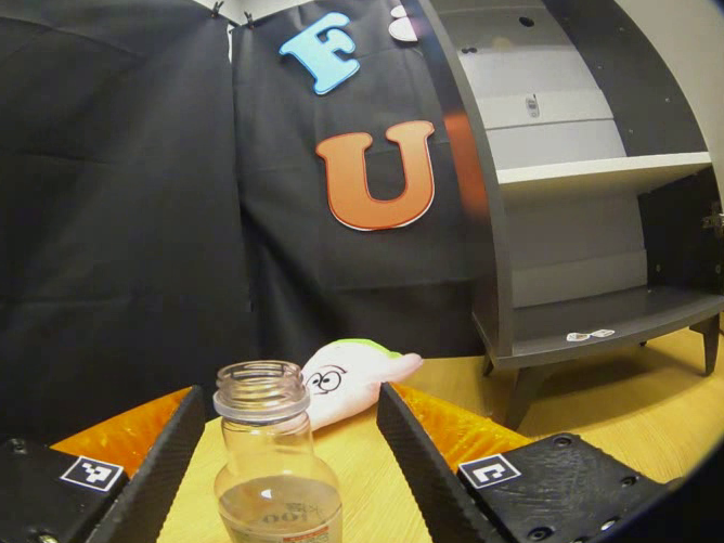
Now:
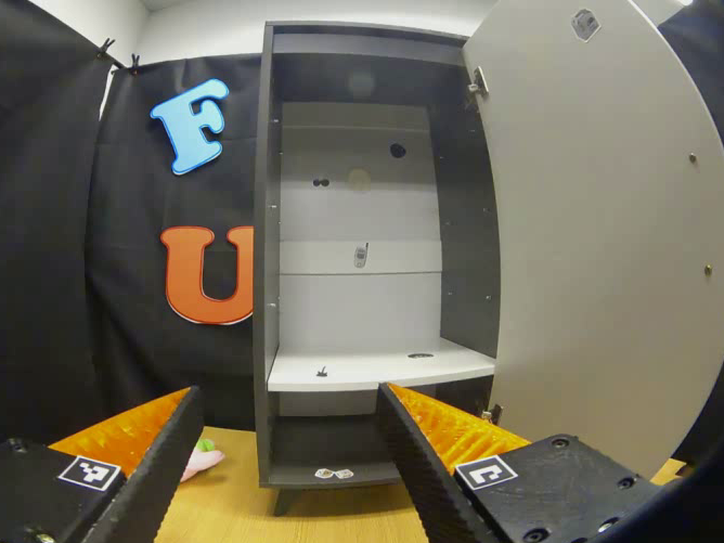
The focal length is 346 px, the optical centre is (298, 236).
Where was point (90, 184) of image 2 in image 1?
[233, 119]
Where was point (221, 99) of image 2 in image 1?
[344, 26]
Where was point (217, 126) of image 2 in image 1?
[348, 47]
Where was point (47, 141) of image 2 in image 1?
[181, 79]
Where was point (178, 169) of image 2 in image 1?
[320, 90]
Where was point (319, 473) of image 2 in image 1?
[570, 337]
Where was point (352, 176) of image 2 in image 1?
[496, 42]
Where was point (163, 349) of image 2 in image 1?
[328, 267]
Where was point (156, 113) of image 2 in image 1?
[285, 49]
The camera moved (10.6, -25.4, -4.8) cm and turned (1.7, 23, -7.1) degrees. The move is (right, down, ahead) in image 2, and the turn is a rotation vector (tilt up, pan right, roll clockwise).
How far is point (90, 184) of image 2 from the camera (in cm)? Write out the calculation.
Match in image 1: (233, 119)
Lens distortion: too large to triangulate
Depth: about 92.2 cm
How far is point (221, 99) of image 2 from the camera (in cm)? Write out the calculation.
Match in image 1: (344, 26)
Lens distortion: too large to triangulate
Depth: about 101.5 cm
